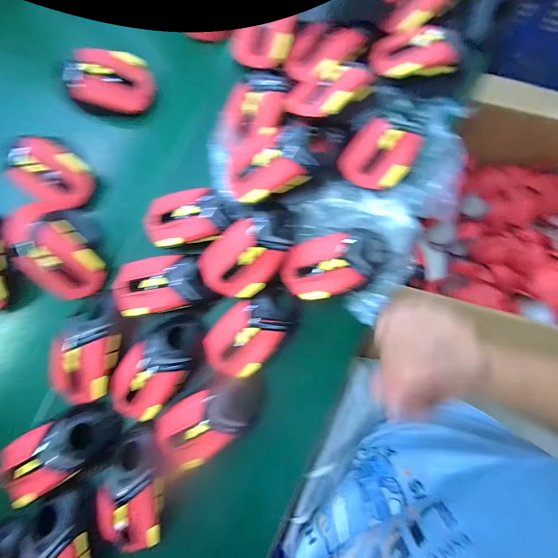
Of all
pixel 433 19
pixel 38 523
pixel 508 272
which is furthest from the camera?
pixel 508 272

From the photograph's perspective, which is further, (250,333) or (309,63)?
(309,63)

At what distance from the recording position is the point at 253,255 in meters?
0.255

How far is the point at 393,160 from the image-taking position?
10.87 inches

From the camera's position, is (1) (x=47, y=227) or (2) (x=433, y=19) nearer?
(1) (x=47, y=227)

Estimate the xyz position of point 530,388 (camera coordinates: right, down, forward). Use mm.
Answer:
(237, 103, 239)

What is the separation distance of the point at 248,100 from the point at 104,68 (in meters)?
0.180

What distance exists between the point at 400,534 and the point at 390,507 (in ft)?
0.264

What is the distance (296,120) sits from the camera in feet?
0.903

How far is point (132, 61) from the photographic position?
12.12 inches

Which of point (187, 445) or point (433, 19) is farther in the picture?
point (433, 19)

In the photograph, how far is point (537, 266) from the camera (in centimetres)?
53.3

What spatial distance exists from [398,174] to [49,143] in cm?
41.0

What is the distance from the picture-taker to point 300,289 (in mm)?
287

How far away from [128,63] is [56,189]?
0.569 feet

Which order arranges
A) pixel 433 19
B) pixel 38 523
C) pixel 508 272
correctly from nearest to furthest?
pixel 38 523 → pixel 433 19 → pixel 508 272

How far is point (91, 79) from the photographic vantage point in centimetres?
30.4

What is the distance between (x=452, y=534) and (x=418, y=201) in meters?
0.291

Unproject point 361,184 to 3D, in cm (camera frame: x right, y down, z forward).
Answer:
(9.1, -10.5, 28.2)

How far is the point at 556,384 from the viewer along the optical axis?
0.783 feet

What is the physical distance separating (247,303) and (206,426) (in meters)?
0.134

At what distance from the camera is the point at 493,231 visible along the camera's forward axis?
22.49 inches

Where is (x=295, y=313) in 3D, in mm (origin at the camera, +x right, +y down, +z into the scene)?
(19, 41, 300)
